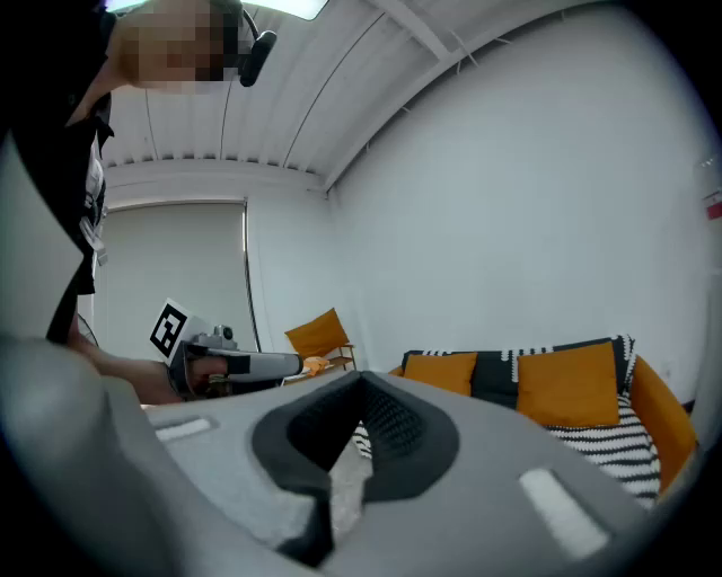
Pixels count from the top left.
- Say which is nearer to the lens: the surface at (509, 300) or the surface at (248, 345).
- The surface at (509, 300)
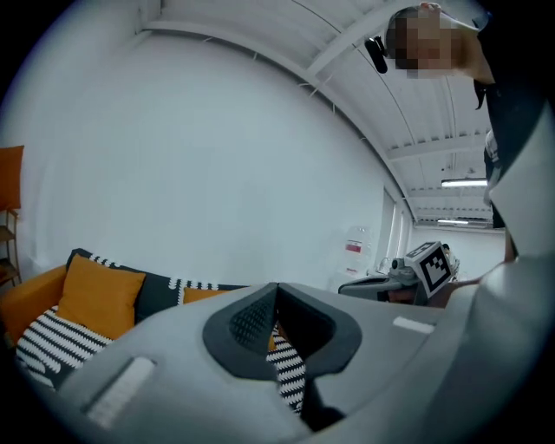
- Say which is nearer to the lens: the surface at (223, 274) or the surface at (299, 106).
- The surface at (223, 274)
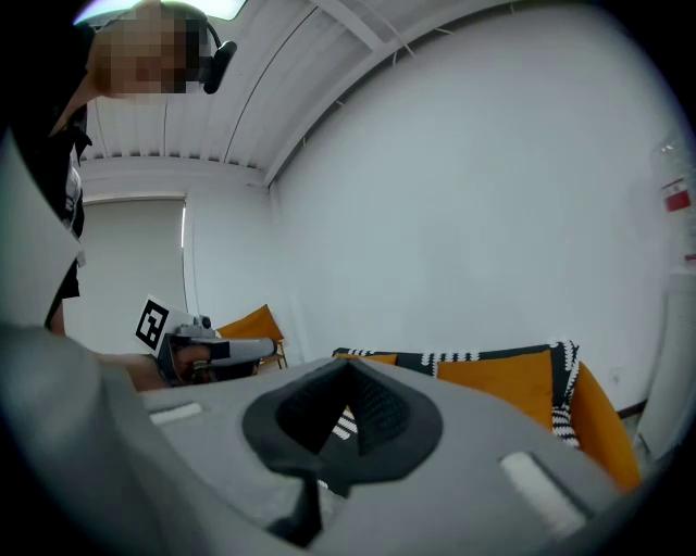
- Say which is nearer to the lens: the surface at (462, 382) or the surface at (378, 272).
- The surface at (462, 382)
